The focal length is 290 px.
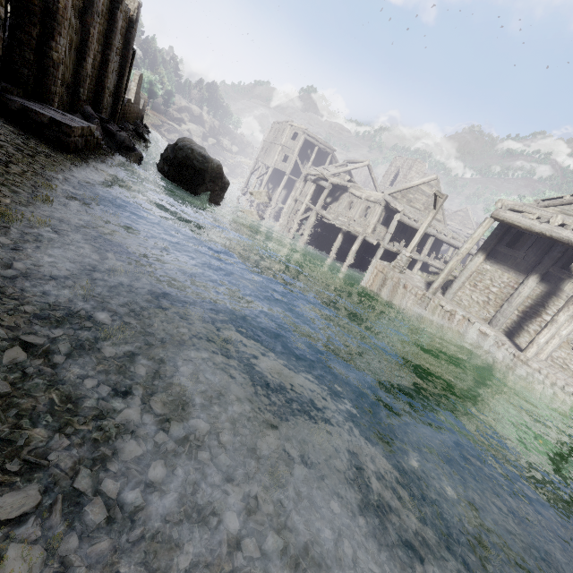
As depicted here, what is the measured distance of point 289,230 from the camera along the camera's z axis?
24.8 m

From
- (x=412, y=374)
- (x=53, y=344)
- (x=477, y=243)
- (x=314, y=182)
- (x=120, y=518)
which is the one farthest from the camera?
(x=477, y=243)

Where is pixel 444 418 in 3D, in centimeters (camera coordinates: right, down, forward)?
(389, 325, 705)

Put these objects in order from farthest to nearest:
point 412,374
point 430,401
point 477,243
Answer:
point 477,243 > point 412,374 > point 430,401

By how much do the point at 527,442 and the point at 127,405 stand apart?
10002 mm

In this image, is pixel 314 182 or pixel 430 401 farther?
pixel 314 182

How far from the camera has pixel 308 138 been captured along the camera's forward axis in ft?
119

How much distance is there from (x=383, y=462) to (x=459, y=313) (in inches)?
472

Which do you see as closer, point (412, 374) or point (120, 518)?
point (120, 518)

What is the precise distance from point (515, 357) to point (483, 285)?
4.84 meters

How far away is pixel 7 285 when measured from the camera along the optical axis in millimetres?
3652

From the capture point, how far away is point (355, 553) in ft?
10.2

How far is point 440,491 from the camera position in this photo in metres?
4.68

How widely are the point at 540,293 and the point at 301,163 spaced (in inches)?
1301

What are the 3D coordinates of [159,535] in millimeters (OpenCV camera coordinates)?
(-1004, 1975, 2270)

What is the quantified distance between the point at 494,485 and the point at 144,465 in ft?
21.0

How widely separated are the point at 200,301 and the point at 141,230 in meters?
3.80

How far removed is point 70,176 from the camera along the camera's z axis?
906cm

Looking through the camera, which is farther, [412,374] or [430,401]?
[412,374]

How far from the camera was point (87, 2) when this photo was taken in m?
14.5

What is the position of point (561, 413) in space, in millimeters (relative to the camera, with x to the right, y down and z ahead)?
(10323, 4750, 10742)

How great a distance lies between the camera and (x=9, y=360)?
2.81m

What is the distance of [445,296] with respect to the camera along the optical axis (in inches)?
637
